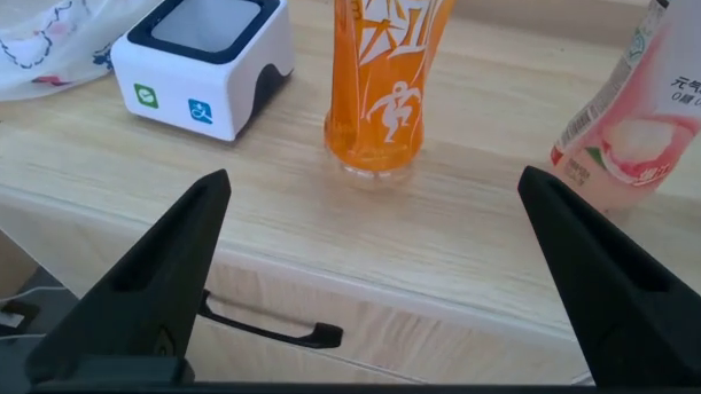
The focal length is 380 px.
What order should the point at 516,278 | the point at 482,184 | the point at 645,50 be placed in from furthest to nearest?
the point at 482,184 → the point at 516,278 → the point at 645,50

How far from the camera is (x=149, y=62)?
25.5 cm

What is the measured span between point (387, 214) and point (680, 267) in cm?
19.6

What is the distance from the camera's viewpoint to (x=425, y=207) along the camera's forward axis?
265 millimetres

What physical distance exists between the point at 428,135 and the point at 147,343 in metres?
0.273

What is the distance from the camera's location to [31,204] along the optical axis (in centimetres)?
24.9

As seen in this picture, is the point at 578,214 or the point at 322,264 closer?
the point at 578,214

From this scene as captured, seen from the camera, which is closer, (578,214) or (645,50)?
(578,214)

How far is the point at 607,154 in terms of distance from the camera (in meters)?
0.227

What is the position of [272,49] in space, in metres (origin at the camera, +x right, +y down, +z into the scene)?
(-0.062, -0.116, 0.294)

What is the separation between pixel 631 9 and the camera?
0.482m

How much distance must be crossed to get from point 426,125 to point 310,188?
0.390ft

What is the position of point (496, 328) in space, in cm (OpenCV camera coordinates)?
(8.6, 7.8, 22.1)

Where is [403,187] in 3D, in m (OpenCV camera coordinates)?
(0.038, -0.007, 0.275)

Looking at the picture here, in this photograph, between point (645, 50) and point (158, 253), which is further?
point (645, 50)

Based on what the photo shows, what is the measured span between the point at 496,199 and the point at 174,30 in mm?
267

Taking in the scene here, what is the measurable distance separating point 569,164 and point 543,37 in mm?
246

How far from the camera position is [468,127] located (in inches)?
12.61

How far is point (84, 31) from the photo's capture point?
30.3 cm

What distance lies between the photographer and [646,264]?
3.24 inches

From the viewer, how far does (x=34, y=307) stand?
1.176m

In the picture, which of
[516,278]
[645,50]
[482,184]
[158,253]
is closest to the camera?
[158,253]

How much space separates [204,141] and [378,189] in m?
0.139
